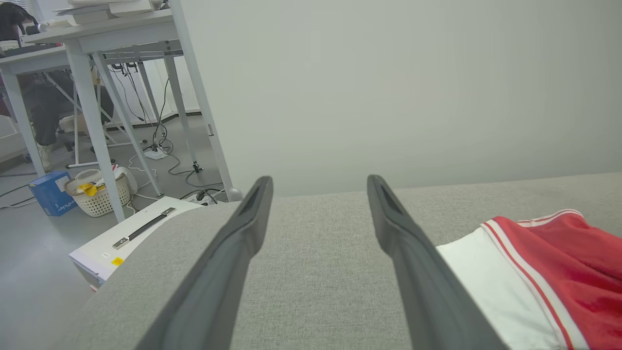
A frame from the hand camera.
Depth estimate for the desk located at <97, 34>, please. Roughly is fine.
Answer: The range from the camera to the desk located at <97, 34> is 65 centimetres.
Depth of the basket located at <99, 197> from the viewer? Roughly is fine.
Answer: Along the camera's viewing axis, the basket located at <99, 197> is 100 centimetres out.
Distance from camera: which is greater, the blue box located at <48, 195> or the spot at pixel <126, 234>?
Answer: Between the blue box located at <48, 195> and the spot at pixel <126, 234>, the one lying at greater depth is the blue box located at <48, 195>.
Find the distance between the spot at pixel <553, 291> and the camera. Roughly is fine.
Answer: Measured from the camera, the spot at pixel <553, 291> is 20 centimetres away.
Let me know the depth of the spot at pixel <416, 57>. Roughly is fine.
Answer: The camera is separated from the spot at pixel <416, 57> by 48 centimetres.
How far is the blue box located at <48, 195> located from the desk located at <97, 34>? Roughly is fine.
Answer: The direct distance between the blue box located at <48, 195> and the desk located at <97, 34> works out to 87 centimetres.
